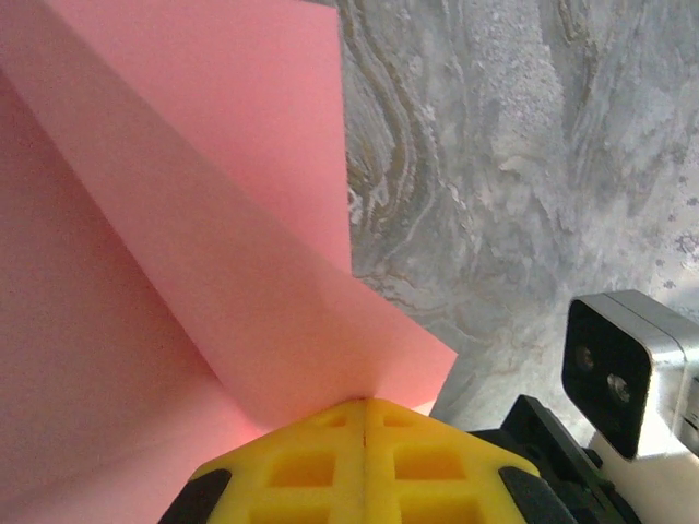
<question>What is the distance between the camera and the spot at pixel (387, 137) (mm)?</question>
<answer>123</answer>
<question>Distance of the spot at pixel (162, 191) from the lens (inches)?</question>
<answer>2.7</answer>
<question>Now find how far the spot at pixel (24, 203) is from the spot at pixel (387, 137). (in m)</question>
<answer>0.087</answer>
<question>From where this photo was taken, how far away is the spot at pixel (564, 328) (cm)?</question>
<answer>30.4</answer>
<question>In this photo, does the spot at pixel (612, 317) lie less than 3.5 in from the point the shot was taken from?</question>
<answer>no</answer>
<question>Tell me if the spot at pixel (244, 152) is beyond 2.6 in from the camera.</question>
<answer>yes</answer>
